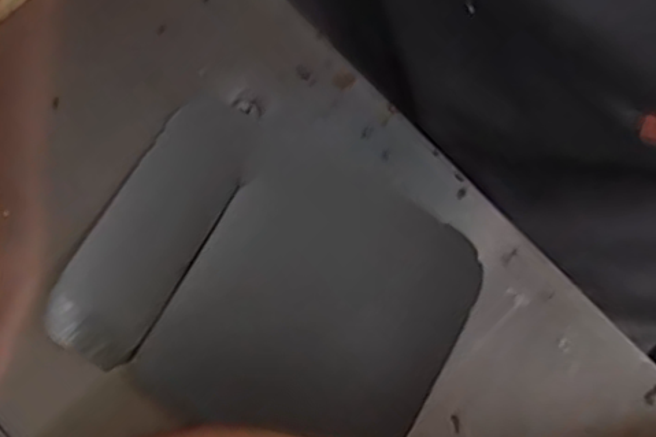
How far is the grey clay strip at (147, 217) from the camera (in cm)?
29.5
